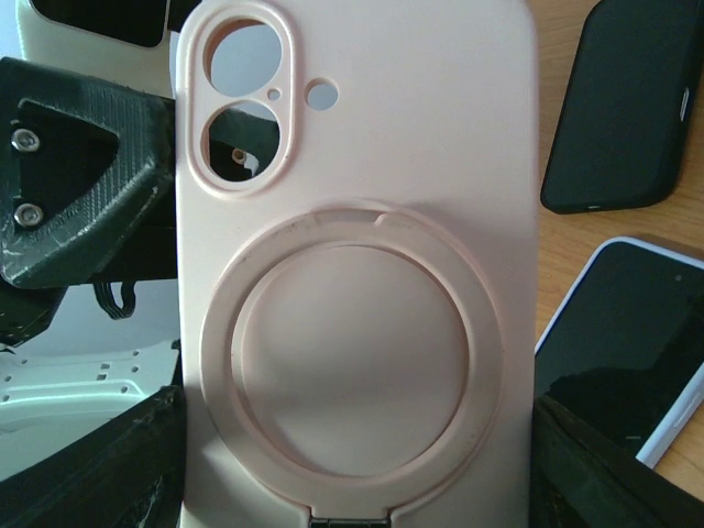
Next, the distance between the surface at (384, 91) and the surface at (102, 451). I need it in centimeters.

It's about 8 cm.

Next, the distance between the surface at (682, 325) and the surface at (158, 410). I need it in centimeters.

It's about 20 cm.

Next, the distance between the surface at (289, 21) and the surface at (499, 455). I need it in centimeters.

It's about 10 cm.

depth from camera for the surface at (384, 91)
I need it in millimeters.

It's roughly 85 mm from the lens.

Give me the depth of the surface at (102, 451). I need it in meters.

Its depth is about 0.07 m.

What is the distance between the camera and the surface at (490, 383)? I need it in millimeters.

About 81 mm.

